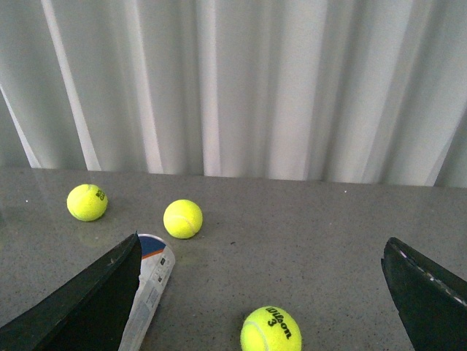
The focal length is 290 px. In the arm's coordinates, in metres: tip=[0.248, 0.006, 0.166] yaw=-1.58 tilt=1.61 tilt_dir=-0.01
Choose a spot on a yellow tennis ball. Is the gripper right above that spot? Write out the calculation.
Yellow tennis ball: at (270, 329)
Where the gripper would land: below the picture
Error right in the picture ≈ 0.026 m
Error up in the picture ≈ 0.114 m
Picture right, in the arm's axes = (cos(yaw), sin(yaw)) = (cos(-1.58), sin(-1.58)) = (-0.009, -1.000)
Picture up, in the arm's axes = (-sin(yaw), cos(yaw)) = (1.000, -0.009)
Move = error right · picture right + error up · picture up = 0.026 · (-0.009, -1.000) + 0.114 · (1.000, -0.009) = (0.114, -0.027) m
New position = tip + move = (0.248, 0.006) + (0.114, -0.027) = (0.362, -0.021) m
Distance to move = √(0.114² + (-0.027)²) = 0.117 m
Lined up (within 0.02 m)? 0.117 ≥ 0.02, so no
